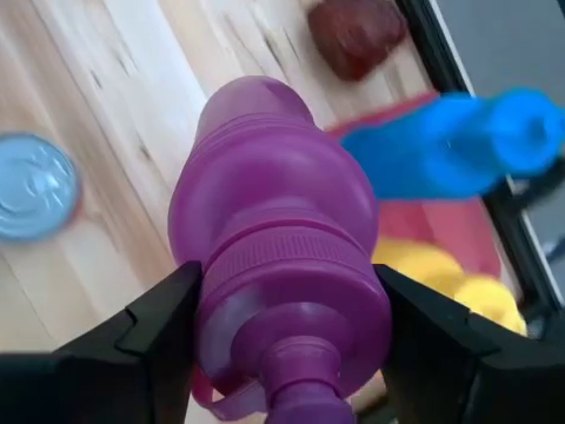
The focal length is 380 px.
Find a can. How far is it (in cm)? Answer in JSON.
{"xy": [18, 181], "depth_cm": 29.6}
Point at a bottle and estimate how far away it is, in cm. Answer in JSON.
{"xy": [274, 219], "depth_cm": 9.2}
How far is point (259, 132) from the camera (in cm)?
11.6
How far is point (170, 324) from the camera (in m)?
0.072
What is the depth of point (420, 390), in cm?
7.6
